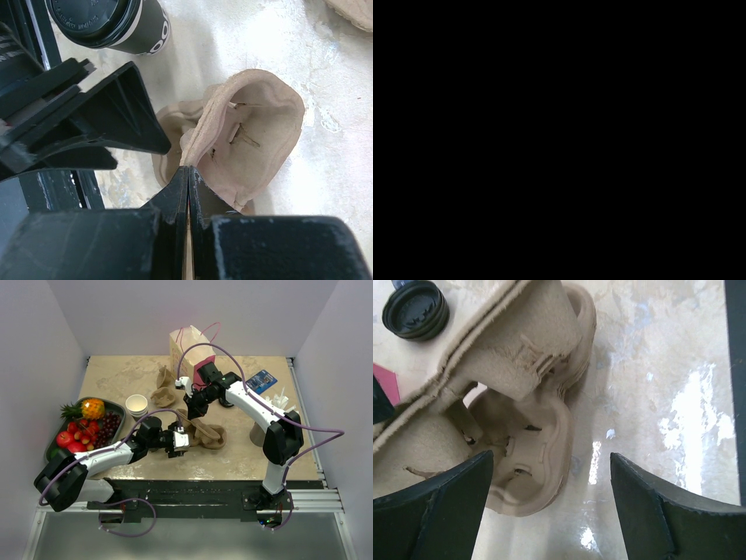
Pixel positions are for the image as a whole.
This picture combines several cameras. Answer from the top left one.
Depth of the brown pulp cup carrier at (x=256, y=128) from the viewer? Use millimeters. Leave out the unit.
192

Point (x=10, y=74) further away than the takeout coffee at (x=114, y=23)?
No.

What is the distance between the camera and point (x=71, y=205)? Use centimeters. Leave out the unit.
37.2

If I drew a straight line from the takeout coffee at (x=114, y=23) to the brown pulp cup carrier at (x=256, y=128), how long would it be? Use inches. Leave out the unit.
5.7

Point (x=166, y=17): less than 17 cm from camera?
No.

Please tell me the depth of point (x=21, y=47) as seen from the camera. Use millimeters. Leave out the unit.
147

